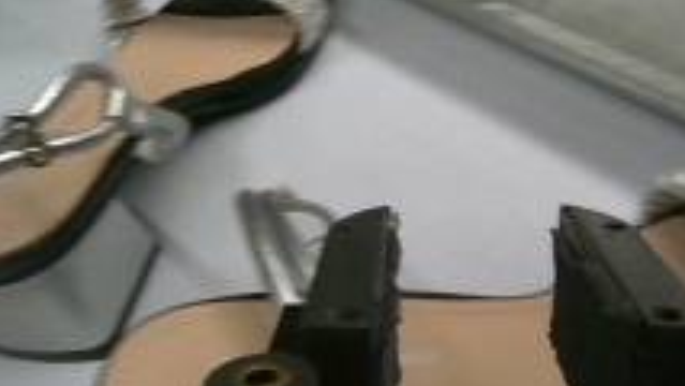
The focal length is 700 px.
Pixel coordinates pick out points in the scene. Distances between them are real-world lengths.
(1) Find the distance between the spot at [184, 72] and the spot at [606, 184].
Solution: 18.4 cm
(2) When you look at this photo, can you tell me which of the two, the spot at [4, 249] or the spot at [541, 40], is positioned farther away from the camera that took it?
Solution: the spot at [541, 40]
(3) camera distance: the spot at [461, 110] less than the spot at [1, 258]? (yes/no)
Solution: no
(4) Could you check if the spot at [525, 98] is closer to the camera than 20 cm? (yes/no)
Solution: no
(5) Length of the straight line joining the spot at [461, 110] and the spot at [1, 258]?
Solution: 18.5 cm
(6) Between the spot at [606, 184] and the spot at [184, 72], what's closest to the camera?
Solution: the spot at [606, 184]
